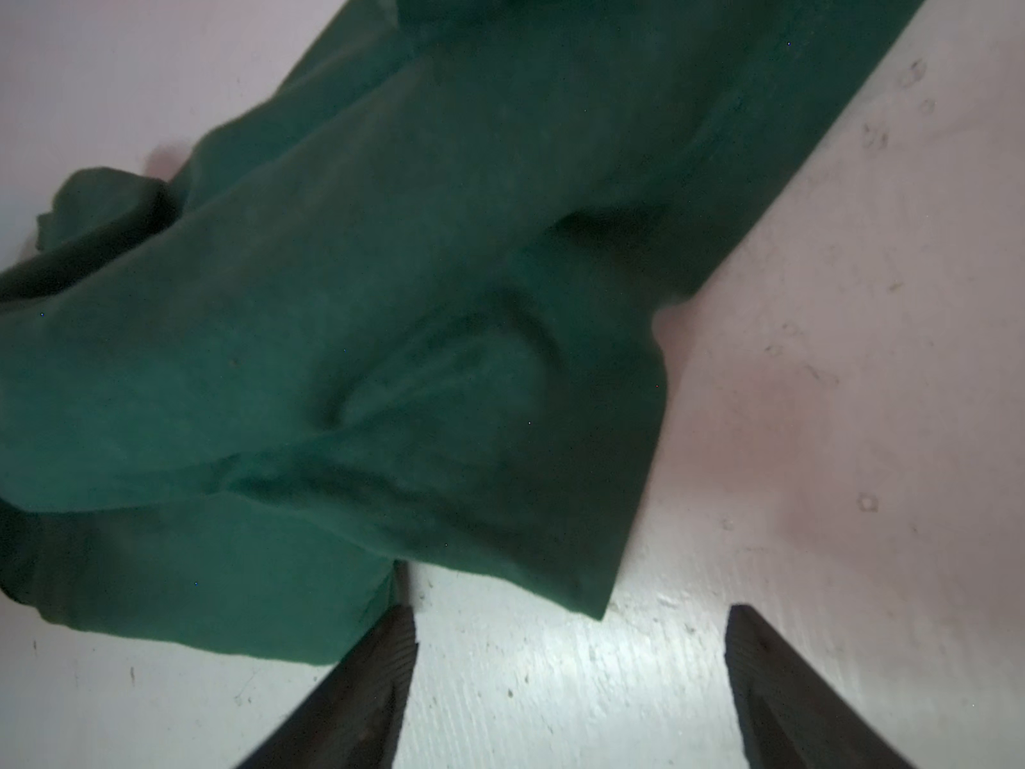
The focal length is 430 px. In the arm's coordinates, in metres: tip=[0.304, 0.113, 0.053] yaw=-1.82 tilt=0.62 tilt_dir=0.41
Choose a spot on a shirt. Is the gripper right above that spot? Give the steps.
Shirt: pixel (373, 300)
Spot straight below the gripper: (612, 563)
Gap right in the image ~ -0.042 m
Gap up in the image ~ 0.069 m
Image right, in the arm's axes = (cos(yaw), sin(yaw)) = (cos(-1.82), sin(-1.82)) = (-0.247, -0.969)
Image up, in the arm's axes = (-sin(yaw), cos(yaw)) = (0.969, -0.247)
Move = gap right * image right + gap up * image up = -0.042 * (-0.247, -0.969) + 0.069 * (0.969, -0.247) = (0.077, 0.024) m
Target = tip + move = (0.304, 0.113) + (0.077, 0.024) = (0.381, 0.137) m
Length of the move = sqrt(0.077**2 + 0.024**2) = 0.081 m
Lined up (within 0.02 m)? 0.081 >= 0.02, so no
